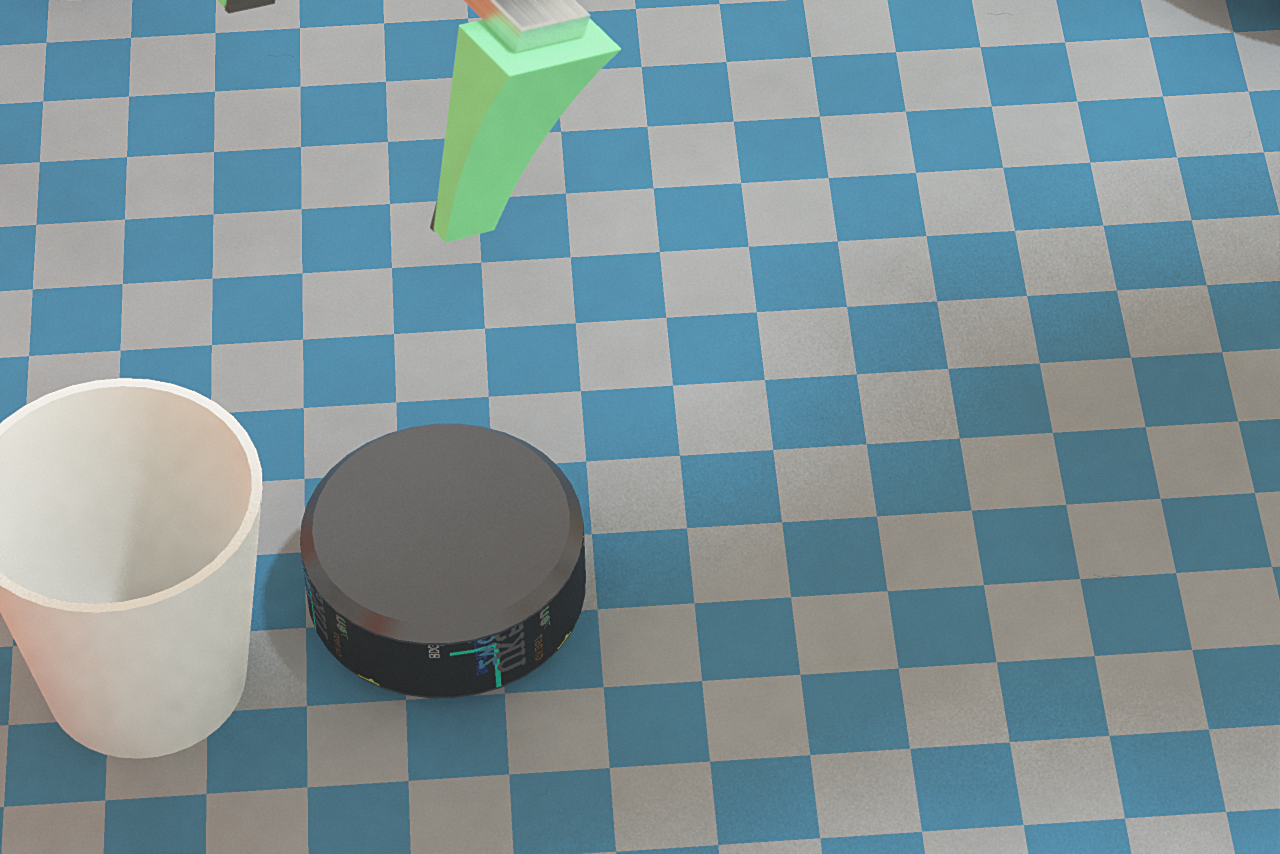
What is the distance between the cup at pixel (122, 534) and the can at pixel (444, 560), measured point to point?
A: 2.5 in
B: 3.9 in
B
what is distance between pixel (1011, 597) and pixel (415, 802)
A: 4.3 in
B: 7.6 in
B
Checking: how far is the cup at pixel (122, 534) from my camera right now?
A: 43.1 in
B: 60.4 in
A
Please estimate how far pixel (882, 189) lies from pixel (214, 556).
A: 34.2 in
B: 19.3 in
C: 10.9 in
C
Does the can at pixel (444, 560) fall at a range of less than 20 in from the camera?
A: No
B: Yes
A
